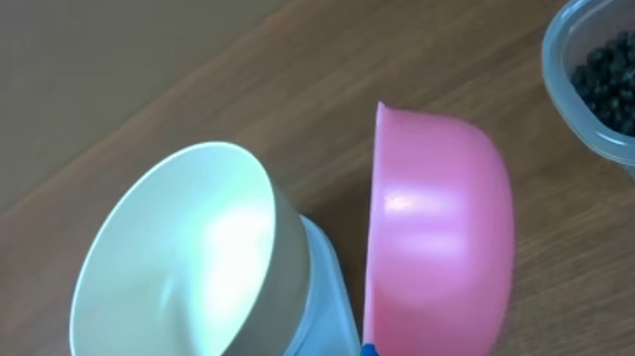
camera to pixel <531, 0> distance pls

I'd estimate 39.9 cm.

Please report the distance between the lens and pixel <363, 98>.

Its depth is about 45.3 cm.

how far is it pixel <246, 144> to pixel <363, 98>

roughly 12.6 cm

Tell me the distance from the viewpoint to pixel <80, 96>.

Looks like 63.3 cm.

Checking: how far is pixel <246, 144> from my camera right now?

51.4 cm from the camera.

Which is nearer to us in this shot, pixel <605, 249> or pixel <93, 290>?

Pixel <605, 249>, it seems.

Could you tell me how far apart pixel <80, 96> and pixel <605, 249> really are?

Close to 56.2 cm.

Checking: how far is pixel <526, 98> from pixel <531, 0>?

roughly 9.0 cm

